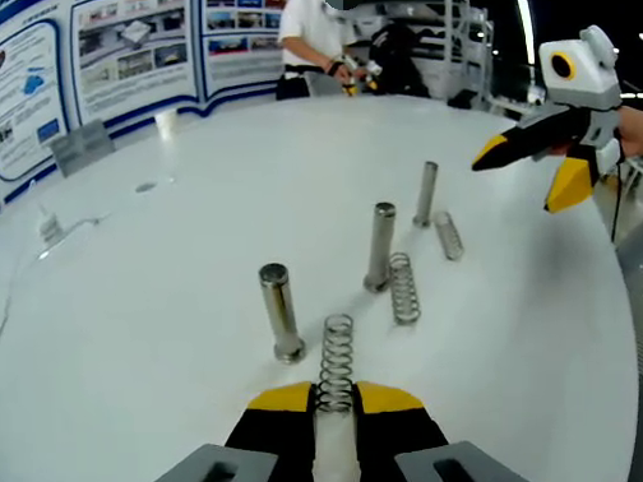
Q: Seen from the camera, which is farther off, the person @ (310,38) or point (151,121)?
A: Probably point (151,121).
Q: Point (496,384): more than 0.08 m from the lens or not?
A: Yep.
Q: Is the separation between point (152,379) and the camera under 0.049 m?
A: Nope.
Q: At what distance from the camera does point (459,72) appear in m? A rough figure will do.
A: 2.22 m or so.
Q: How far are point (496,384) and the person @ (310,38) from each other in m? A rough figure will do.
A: Best guess: 1.55 m.
